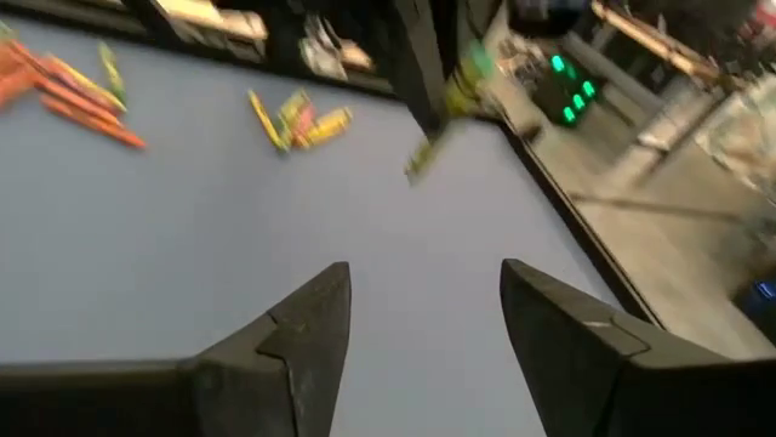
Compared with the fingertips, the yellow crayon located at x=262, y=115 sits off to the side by 0.152 meters to the left.
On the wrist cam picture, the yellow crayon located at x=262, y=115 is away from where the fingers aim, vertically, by 0.006 meters up.
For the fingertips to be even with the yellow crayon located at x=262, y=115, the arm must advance 0.360 meters.
